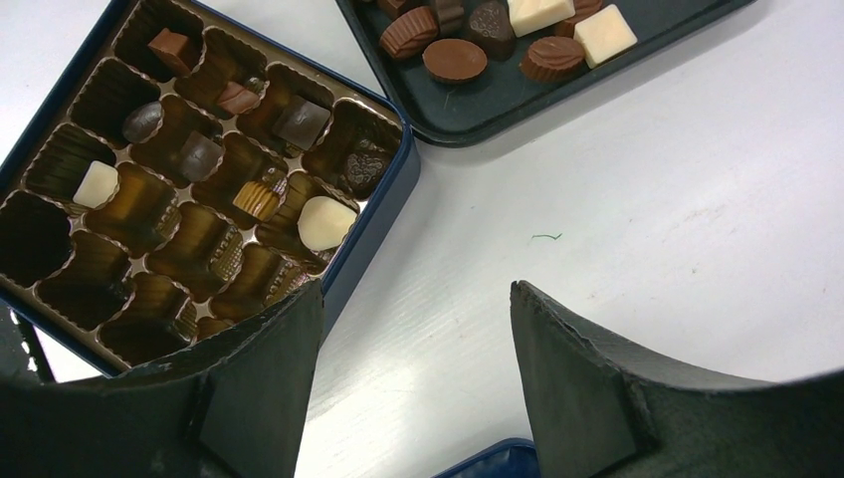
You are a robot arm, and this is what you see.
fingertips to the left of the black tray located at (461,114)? Yes.
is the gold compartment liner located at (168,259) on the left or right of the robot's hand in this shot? left
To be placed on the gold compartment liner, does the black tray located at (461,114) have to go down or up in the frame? down
